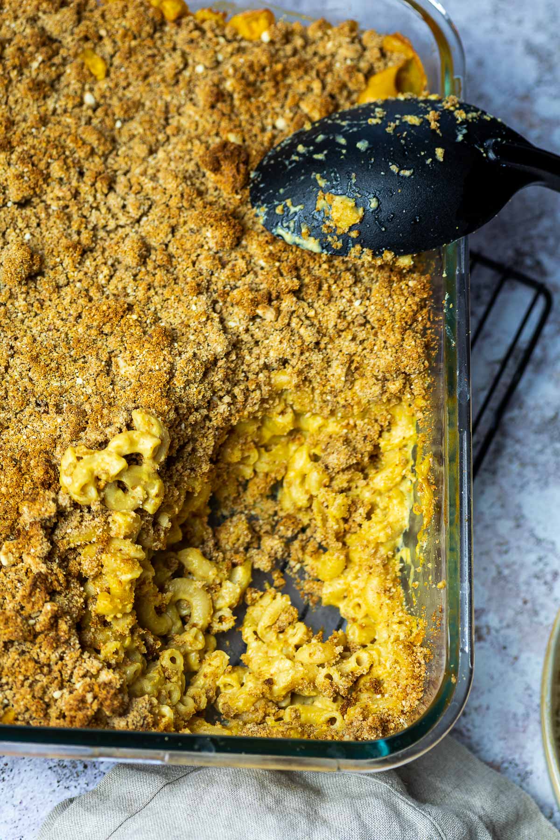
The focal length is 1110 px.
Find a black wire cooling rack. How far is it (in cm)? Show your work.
Position in the image: (500, 341)
Endpoints: (475, 475), (510, 269)
Span in pixels = √((510 - 475)² + (475 - 269)²) = 209 px
Actual span ≈ 9.5 cm
Depth = focal length · actual span / span in pixels = 1110 · 9.5 / 209 = 50.5 cm
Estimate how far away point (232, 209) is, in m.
0.425
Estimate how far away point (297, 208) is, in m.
0.416
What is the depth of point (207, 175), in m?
0.429
